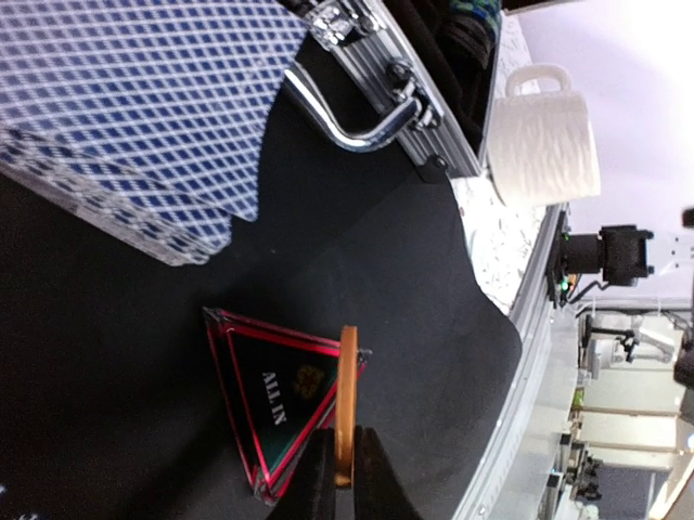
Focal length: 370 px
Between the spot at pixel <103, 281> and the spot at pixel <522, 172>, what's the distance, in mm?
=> Roughly 274mm.
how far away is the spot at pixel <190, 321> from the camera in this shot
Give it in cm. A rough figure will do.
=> 9cm, roughly.
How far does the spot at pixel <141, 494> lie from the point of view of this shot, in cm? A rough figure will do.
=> About 8cm.
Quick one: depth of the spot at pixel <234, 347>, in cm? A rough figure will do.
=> Depth: 10cm.
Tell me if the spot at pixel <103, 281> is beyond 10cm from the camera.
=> no
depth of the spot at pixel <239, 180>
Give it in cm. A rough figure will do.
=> 8cm from the camera.
